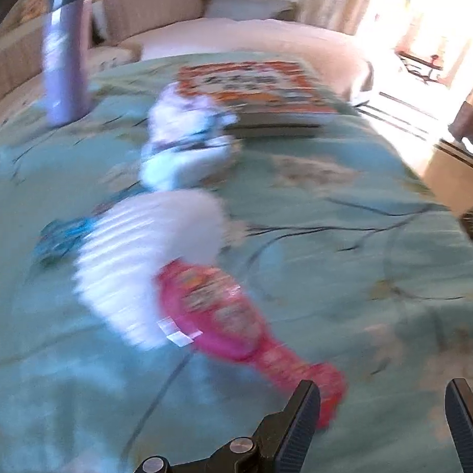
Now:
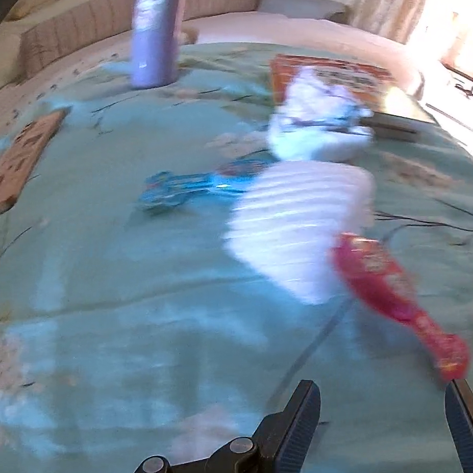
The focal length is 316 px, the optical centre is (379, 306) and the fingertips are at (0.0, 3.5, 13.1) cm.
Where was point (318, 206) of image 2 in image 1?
[134, 249]
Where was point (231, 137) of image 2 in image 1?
[121, 168]
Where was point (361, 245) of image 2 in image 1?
[190, 279]
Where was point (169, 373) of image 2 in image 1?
[55, 420]
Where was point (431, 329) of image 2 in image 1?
[284, 364]
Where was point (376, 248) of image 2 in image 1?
[211, 278]
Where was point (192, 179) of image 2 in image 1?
[73, 225]
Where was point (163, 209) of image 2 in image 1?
[52, 259]
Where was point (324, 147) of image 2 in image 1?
[180, 169]
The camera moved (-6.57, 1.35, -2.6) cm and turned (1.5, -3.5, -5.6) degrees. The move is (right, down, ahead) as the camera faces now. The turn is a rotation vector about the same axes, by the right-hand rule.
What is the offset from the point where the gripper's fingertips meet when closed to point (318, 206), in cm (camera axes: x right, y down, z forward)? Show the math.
Match in image 1: (134, 249)
Lens distortion: too large to triangulate
Depth by eye ≈ 13.4 cm
Right of the camera ≈ -2.7 cm
Down from the camera ≈ -4.4 cm
Offset = (right, down, depth) − fingertips = (-2.7, -4.4, 13.4) − (0.0, 3.5, 13.1) = (-2.7, -7.9, 0.3) cm
Between the fingers? no
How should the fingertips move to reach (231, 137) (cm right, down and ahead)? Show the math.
Match in image 1: (121, 168)
Lens distortion: too large to triangulate
Depth by eye ≈ 21.6 cm
Right of the camera ≈ -12.4 cm
Down from the camera ≈ -14.2 cm
Offset = (right, down, depth) − fingertips = (-12.4, -14.2, 21.6) − (0.0, 3.5, 13.1) = (-12.4, -17.7, 8.5) cm
Between the fingers? no
